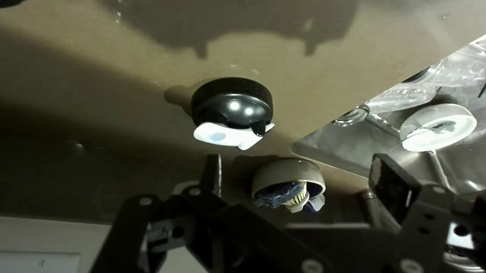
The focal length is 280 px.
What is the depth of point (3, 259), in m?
0.307
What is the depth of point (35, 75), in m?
0.272
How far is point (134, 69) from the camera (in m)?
0.272
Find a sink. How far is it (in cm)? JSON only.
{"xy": [334, 147], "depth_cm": 56.3}
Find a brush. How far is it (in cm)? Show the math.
Location: (297, 198)
Opposite edges: (290, 209), (306, 187)
Size in the image = √((306 - 290)² + (209 - 187)²) = 27 px
Actual size ≈ 4.9 cm
Distance from the camera = focal length · actual size / size in the image = 280 · 4.9 / 27 = 50.8 cm
